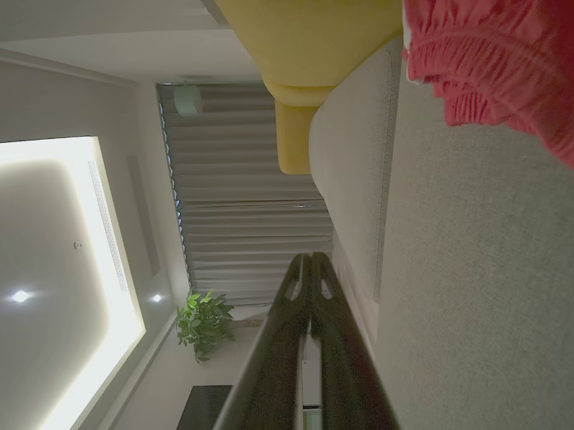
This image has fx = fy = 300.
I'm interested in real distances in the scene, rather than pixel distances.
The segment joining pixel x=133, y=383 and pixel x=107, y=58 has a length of two hundred ninety-two centimetres.
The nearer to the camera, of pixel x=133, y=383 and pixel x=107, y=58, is pixel x=107, y=58.
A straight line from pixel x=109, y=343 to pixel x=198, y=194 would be one hundred ninety-one centimetres long.
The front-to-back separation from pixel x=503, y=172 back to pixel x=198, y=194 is three hundred seventy centimetres.
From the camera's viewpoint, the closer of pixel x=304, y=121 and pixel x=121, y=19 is pixel x=121, y=19.
